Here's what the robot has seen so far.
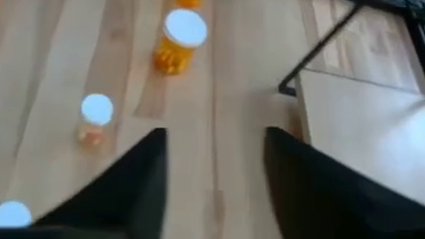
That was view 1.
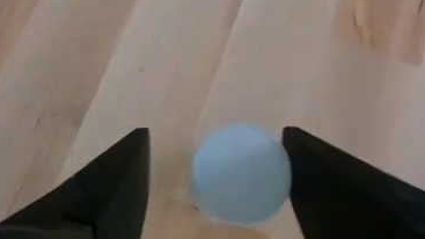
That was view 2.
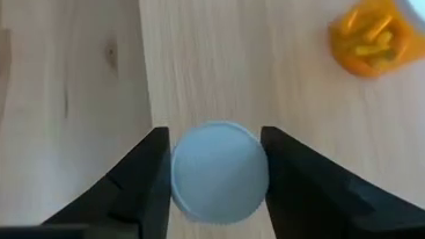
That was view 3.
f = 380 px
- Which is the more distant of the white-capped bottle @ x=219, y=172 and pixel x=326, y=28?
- pixel x=326, y=28
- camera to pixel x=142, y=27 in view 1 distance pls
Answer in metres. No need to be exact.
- approx. 0.44 m
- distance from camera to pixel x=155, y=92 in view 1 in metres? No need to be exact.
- approx. 0.41 m
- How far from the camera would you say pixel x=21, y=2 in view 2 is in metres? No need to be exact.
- approx. 0.16 m
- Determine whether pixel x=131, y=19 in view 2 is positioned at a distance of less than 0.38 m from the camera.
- yes
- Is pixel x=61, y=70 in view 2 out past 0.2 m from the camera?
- no
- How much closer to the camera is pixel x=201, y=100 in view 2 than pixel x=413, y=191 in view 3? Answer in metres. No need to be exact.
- 0.03 m
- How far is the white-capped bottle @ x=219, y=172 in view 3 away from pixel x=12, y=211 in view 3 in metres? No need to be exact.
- approx. 0.16 m
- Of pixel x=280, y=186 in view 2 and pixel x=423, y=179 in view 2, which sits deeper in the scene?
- pixel x=423, y=179 in view 2
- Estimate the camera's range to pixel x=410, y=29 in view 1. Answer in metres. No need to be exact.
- approx. 0.64 m
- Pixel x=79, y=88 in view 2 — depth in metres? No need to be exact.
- approx. 0.16 m
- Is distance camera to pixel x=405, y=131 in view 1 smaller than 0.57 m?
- yes
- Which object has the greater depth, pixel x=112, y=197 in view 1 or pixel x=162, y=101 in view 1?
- pixel x=162, y=101 in view 1
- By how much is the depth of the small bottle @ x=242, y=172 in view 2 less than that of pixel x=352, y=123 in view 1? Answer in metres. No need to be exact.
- 0.33 m
